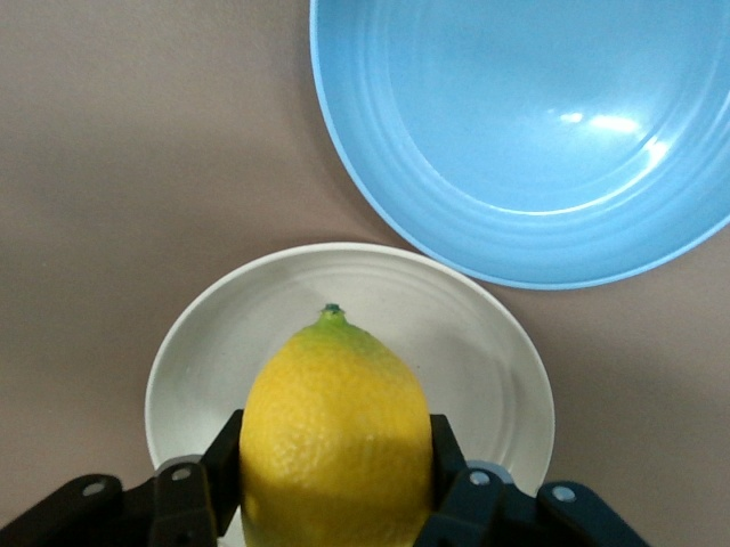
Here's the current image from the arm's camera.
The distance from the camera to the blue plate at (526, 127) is 19 centimetres.
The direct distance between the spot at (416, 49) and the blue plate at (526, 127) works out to 6 centimetres.
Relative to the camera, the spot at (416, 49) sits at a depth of 18 centimetres.
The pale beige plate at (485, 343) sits 22 centimetres from the camera.
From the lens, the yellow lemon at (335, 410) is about 11 centimetres away.
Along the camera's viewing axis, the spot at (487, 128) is 19 centimetres out.
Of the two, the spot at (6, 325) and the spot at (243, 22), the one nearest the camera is the spot at (243, 22).
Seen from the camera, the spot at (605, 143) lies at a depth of 19 centimetres.
